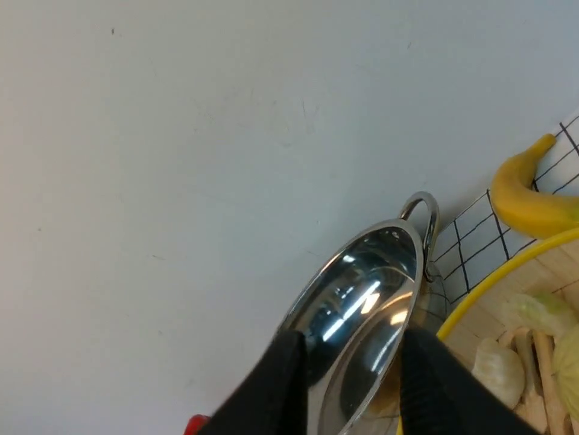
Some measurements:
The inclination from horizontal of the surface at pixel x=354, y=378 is 4°.
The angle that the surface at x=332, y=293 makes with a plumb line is 24°.
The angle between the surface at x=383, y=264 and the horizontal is 64°.
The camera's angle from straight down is 78°.
